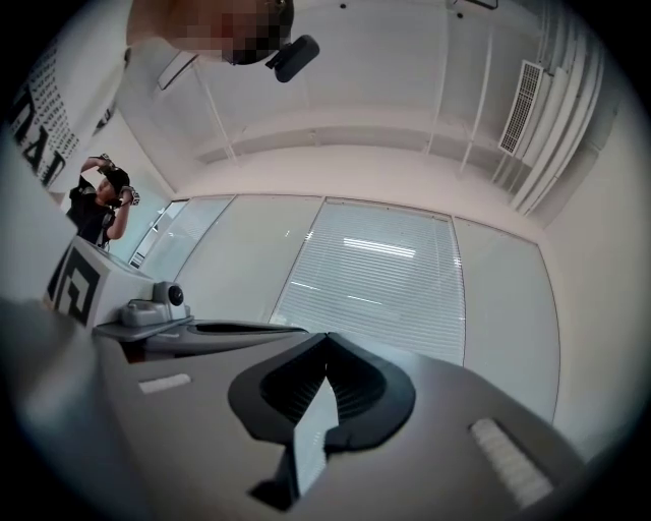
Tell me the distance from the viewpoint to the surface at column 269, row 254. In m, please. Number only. 1.097
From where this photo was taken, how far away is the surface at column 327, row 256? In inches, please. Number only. 40.6
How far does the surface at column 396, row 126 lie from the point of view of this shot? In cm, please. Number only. 146.7
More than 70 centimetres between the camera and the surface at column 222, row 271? Yes
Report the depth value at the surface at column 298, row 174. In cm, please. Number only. 162.4
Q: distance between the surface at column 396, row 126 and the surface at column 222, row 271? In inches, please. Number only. 97.4
